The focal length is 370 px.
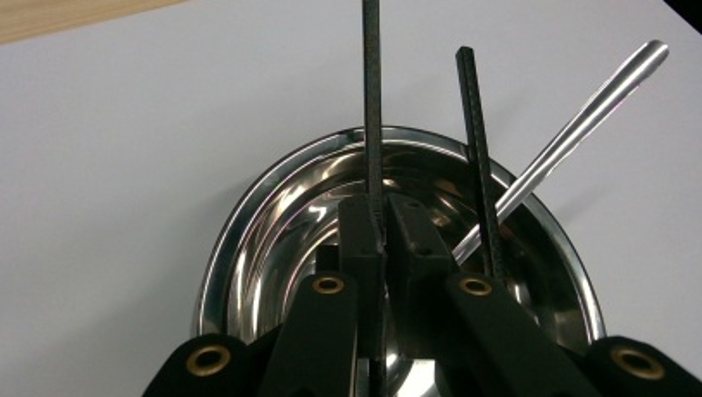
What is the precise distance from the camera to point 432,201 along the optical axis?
0.530 ft

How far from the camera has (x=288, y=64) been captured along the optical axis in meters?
0.209

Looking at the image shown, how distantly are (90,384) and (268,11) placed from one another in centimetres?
20.4

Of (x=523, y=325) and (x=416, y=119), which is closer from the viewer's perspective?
(x=523, y=325)

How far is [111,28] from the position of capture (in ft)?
0.619

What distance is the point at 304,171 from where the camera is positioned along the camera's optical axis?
0.424 ft

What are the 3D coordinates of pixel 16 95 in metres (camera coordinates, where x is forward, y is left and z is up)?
(0.163, 0.150, 0.046)

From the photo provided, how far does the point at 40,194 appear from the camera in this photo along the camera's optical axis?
5.88 inches

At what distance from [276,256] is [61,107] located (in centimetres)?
13.1

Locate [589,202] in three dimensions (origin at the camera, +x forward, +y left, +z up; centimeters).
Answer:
(22.7, -14.4, -0.3)

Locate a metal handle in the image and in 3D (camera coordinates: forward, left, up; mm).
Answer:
(594, 114), at (144, -93, 32)

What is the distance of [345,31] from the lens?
0.756 feet

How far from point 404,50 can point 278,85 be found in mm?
87

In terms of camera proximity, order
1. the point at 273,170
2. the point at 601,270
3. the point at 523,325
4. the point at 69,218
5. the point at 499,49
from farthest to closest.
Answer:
the point at 499,49, the point at 601,270, the point at 69,218, the point at 273,170, the point at 523,325

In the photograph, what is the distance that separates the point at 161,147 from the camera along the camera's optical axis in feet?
0.559

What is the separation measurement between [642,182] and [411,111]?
0.538ft

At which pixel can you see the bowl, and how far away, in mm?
(238,252), 111 mm

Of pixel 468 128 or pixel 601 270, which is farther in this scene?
pixel 601 270

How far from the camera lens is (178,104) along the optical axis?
7.14 inches

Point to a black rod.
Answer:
[371, 106]
